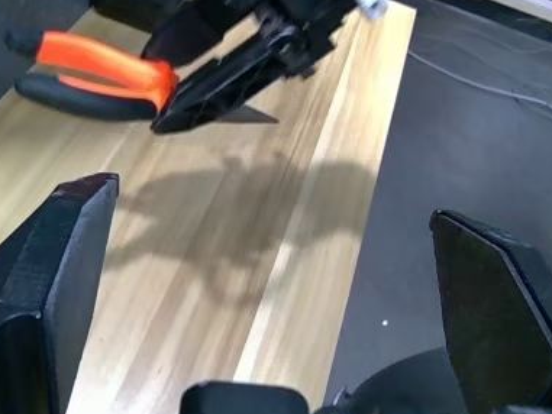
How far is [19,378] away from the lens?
3.14 inches

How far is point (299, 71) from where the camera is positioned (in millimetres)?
287

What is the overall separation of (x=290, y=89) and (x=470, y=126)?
1194 millimetres

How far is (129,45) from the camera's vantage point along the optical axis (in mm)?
487

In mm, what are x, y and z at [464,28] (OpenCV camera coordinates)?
(607, -584, 1875)

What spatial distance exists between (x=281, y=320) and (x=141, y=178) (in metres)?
0.14

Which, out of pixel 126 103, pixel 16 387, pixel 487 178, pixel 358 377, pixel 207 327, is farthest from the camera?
pixel 487 178

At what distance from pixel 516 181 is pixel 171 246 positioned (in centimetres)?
130.3

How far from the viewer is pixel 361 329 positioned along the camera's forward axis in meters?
1.12

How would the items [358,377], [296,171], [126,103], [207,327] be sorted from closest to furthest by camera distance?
[126,103]
[207,327]
[296,171]
[358,377]

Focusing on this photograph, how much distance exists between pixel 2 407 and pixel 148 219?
1.027 feet

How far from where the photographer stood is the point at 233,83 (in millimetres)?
276

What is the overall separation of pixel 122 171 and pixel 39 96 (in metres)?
0.16

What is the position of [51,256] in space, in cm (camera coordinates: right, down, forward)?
(-3.5, 0.8, 8.6)

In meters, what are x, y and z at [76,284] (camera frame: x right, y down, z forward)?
(-0.033, 0.013, 0.093)

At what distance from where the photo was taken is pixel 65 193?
0.10 meters

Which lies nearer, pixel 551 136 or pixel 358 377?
pixel 358 377

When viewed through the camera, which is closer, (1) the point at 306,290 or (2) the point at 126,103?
(2) the point at 126,103

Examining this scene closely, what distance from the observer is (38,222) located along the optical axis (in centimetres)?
9.4

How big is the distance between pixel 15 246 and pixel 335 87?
0.46 metres

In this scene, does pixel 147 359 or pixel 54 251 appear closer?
pixel 54 251

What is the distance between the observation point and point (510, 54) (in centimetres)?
183.2

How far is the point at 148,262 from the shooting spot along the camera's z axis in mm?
364
